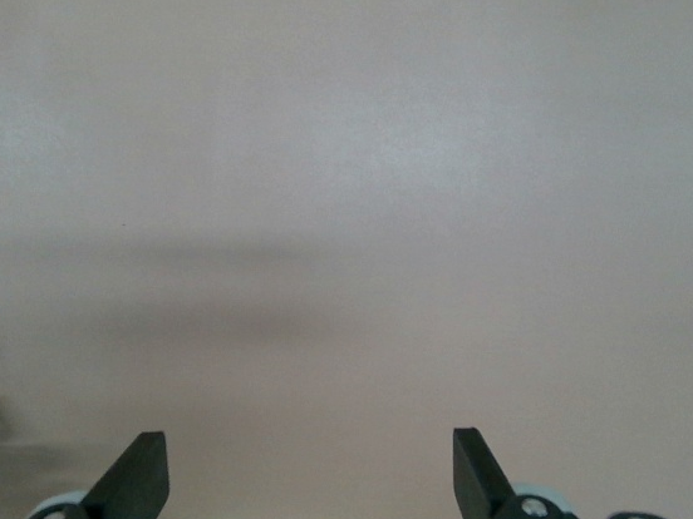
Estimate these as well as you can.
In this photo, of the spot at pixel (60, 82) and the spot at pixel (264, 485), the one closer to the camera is the spot at pixel (60, 82).
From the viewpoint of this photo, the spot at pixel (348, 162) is 23.7 inches away.
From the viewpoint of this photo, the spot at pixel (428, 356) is 25.4 inches away.
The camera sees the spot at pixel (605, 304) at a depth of 25.2 inches.
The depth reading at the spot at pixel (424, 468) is 26.4 inches.
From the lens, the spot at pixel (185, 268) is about 24.3 inches away.
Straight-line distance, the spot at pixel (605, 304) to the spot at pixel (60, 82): 29.2 inches.
